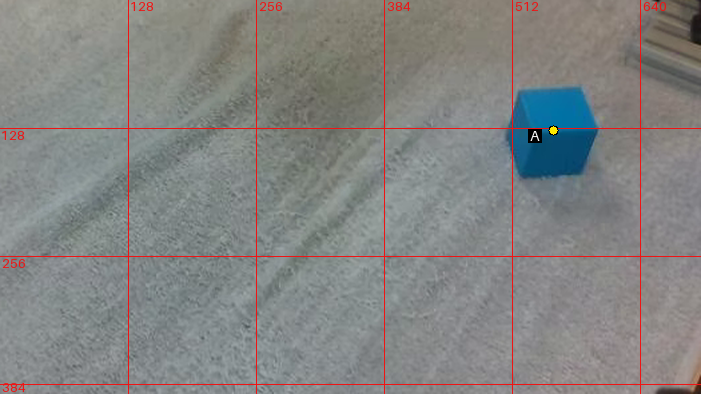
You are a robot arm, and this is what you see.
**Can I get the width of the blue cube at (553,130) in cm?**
approximately 5.4 centimetres

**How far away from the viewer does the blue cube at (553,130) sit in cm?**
approximately 47.4 centimetres

